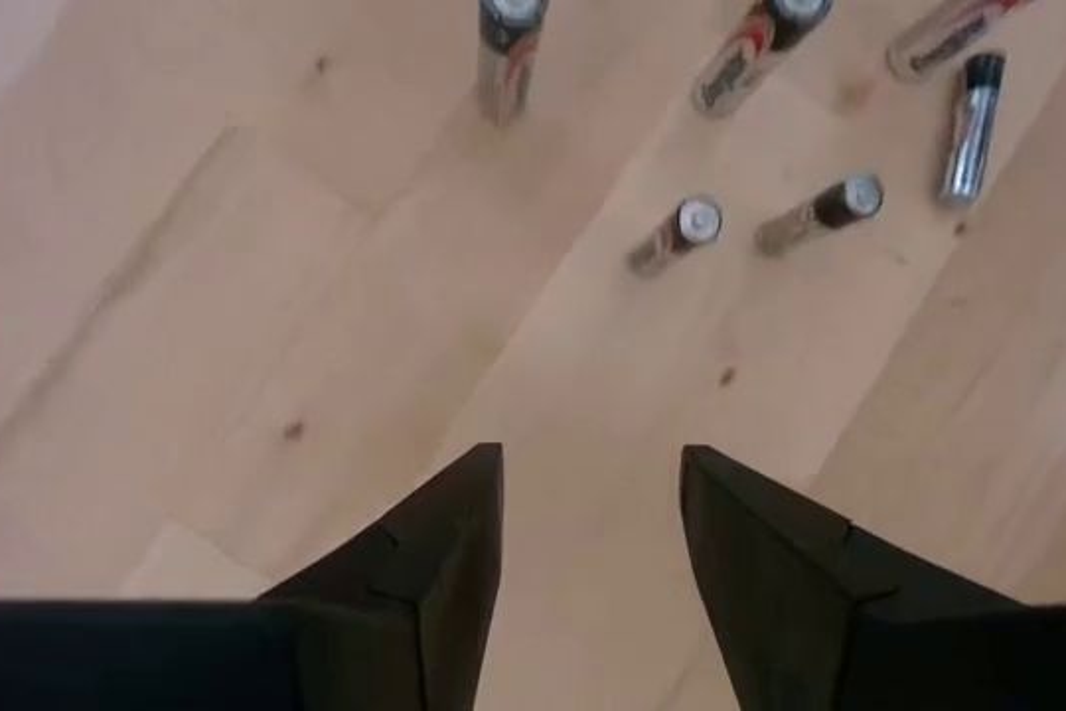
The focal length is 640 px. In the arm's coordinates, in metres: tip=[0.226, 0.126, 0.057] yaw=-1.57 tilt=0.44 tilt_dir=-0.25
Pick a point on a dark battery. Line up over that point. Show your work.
Dark battery: at (845, 204)
Going straight down, the gripper lands at: (558, 451)
Gap right in the image ~ 0.058 m
Gap up in the image ~ 0.056 m
Image right, in the arm's axes = (cos(yaw), sin(yaw)) = (cos(-1.57), sin(-1.57)) = (0.001, -1.000)
Image up, in the arm's axes = (-sin(yaw), cos(yaw)) = (1.000, 0.001)
Move = gap right * image right + gap up * image up = 0.058 * (0.001, -1.000) + 0.056 * (1.000, 0.001) = (0.056, -0.058) m
Target = tip + move = (0.226, 0.126) + (0.056, -0.058) = (0.282, 0.068) m
Distance to move = sqrt(0.056**2 + (-0.058)**2) = 0.081 m
Lined up before moving (within 0.02 m)? 0.081 >= 0.02, so no
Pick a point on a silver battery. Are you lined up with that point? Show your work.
Silver battery: at (986, 66)
Going straight down, the gripper lands at: (558, 451)
Gap right in the image ~ 0.121 m
Gap up in the image ~ 0.108 m
Image right, in the arm's axes = (cos(yaw), sin(yaw)) = (cos(-1.57), sin(-1.57)) = (0.001, -1.000)
Image up, in the arm's axes = (-sin(yaw), cos(yaw)) = (1.000, 0.001)
Move = gap right * image right + gap up * image up = 0.121 * (0.001, -1.000) + 0.108 * (1.000, 0.001) = (0.108, -0.121) m
Target = tip + move = (0.226, 0.126) + (0.108, -0.121) = (0.334, 0.005) m
Distance to move = sqrt(0.108**2 + (-0.121)**2) = 0.162 m
Lined up (within 0.02 m)? 0.162 >= 0.02, so no
